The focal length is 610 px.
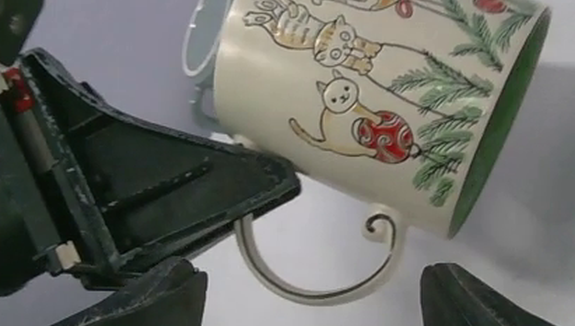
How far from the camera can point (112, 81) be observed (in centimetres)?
69.1

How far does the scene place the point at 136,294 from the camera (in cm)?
11.5

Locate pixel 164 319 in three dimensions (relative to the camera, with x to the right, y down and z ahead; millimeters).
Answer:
(-23, 30, 116)

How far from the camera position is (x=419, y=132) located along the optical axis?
20.6cm

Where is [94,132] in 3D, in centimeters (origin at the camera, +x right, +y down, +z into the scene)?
(-7.9, -1.2, 25.6)

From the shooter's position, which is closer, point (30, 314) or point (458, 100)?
point (458, 100)

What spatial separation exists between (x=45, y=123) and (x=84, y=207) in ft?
0.130

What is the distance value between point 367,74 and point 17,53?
6.92 inches

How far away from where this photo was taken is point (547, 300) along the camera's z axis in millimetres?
272

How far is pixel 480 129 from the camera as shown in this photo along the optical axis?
19.6cm

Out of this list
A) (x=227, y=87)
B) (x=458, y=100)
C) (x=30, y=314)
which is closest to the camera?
(x=458, y=100)

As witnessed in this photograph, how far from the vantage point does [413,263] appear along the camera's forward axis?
0.357 metres

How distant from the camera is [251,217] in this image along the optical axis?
258mm

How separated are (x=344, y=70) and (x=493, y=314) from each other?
0.130 metres

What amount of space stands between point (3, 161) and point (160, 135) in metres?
0.061

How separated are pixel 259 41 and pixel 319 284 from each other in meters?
0.246

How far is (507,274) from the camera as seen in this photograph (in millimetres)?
296

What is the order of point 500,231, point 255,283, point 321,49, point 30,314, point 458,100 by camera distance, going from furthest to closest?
point 30,314 > point 255,283 > point 500,231 > point 321,49 > point 458,100

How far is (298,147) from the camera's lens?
9.35 inches

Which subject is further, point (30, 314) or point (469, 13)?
point (30, 314)

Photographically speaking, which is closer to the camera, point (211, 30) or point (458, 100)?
point (458, 100)

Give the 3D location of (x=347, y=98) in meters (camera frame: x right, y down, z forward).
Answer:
(0.022, -0.023, 0.216)

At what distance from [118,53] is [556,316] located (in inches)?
21.90
